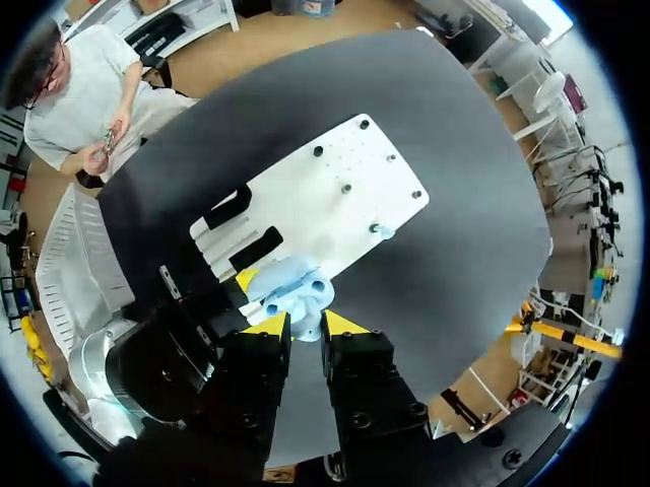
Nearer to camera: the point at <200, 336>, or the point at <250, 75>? point at <200, 336>
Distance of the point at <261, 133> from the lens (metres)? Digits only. 0.269
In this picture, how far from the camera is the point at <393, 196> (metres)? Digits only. 0.270
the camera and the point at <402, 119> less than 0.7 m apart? Yep.
